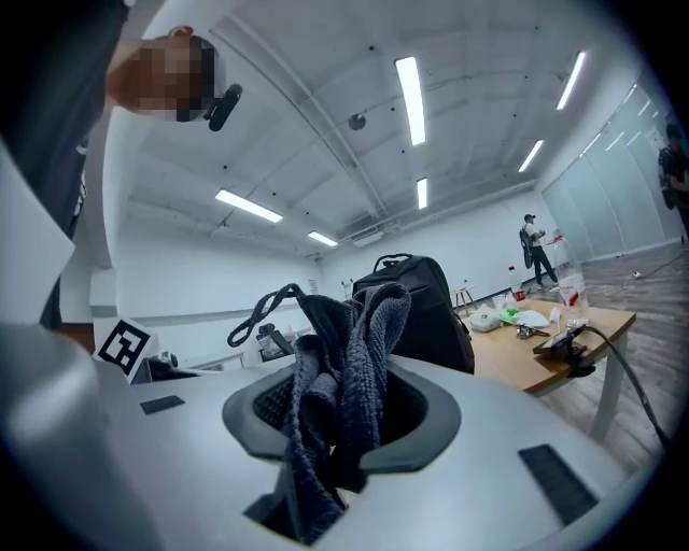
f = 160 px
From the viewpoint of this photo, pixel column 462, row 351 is 0.346 meters away.
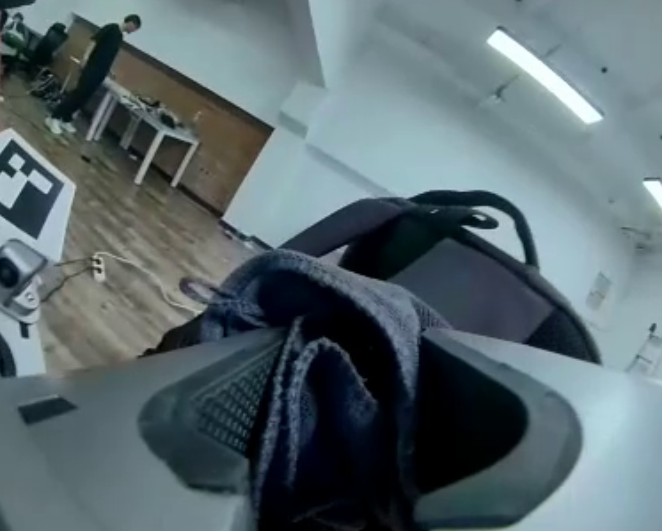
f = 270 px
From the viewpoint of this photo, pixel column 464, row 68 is 2.396 meters away.
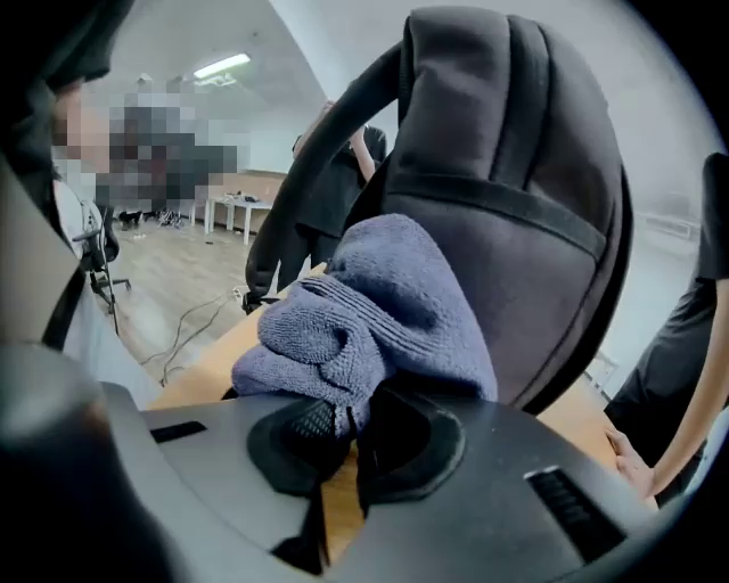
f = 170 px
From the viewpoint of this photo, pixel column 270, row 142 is 2.507 meters away.
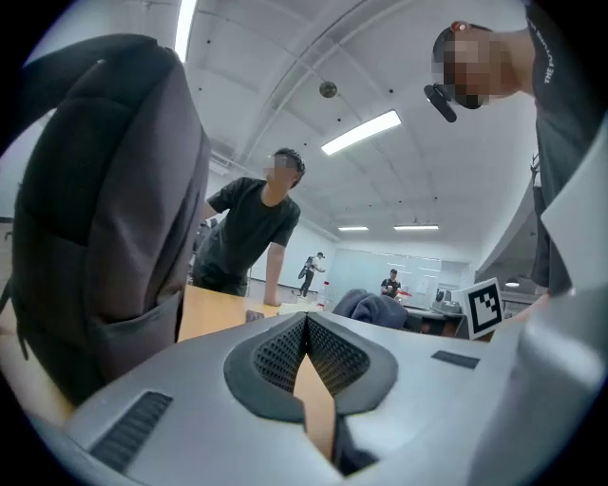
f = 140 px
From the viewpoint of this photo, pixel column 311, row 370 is 0.321 meters away.
